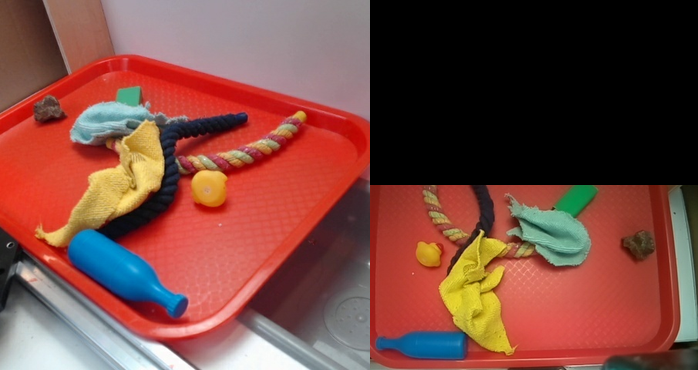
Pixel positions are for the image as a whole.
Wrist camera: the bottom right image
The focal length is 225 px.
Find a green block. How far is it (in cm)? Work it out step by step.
Pixel: (576, 196)
Edge pixels: (568, 191), (585, 207)
Size in pixels = sqrt((585 - 568)^2 + (207 - 191)^2) = 23 px
Actual size: about 3.0 cm
Depth = focal length * actual size / size in pixels = 225 * 3.0 / 23 = 29.3 cm
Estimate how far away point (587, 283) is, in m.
0.287
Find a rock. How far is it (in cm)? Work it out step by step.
Pixel: (640, 244)
Edge pixels: (634, 233), (645, 259)
Size in pixels = sqrt((645 - 634)^2 + (259 - 233)^2) = 28 px
Actual size: about 3.5 cm
Depth = focal length * actual size / size in pixels = 225 * 3.5 / 28 = 28.1 cm
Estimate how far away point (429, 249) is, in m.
0.264
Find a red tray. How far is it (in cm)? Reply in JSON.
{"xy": [599, 328], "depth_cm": 28.5}
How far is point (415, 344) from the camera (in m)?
0.255
